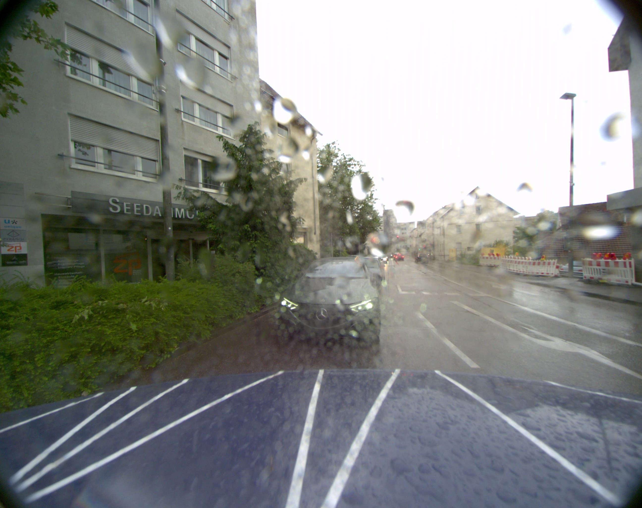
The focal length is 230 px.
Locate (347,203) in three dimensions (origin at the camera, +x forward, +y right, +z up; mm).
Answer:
(30073, 3355, 7067)

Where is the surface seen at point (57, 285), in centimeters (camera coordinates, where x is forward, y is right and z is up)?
(807, -950, -105)

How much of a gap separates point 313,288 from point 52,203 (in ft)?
25.5

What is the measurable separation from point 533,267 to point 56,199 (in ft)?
76.7

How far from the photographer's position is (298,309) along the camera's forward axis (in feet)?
12.5

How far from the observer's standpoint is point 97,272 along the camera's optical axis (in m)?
8.86

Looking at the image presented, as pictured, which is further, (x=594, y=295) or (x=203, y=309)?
(x=594, y=295)

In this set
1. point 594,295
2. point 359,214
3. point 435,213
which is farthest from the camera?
point 435,213

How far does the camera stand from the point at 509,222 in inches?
1367

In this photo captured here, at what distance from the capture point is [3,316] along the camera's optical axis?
243cm

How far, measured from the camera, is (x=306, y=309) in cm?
382

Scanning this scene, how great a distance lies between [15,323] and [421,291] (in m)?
11.1

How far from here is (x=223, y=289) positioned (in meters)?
5.34

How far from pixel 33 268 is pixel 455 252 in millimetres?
37821

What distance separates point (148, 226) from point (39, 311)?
627 cm

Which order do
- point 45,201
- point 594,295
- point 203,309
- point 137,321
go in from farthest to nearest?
point 594,295 → point 45,201 → point 203,309 → point 137,321

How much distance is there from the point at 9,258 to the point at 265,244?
6.30 m

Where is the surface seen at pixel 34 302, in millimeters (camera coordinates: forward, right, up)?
(2994, -3823, -609)

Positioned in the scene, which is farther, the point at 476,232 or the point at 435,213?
the point at 435,213

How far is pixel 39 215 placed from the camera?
20.0ft

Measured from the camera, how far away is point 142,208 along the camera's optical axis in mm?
7493

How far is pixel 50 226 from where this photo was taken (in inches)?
301
